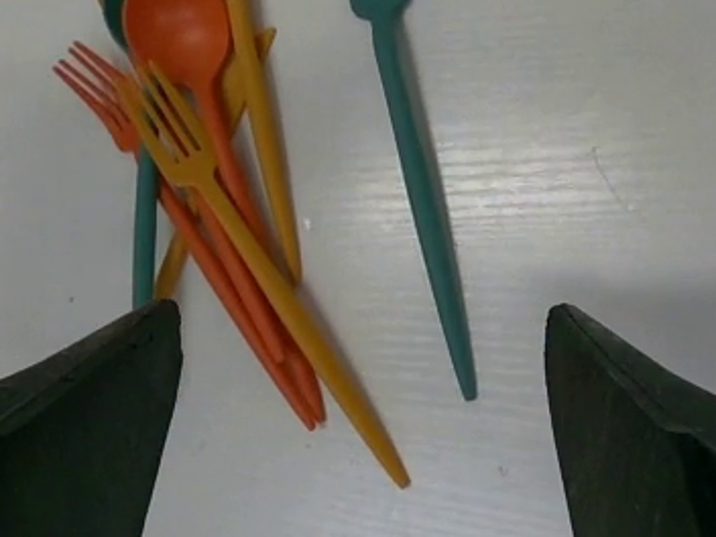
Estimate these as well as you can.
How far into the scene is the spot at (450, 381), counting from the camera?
268 mm

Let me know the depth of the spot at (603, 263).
241 mm

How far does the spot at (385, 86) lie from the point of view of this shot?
264 mm

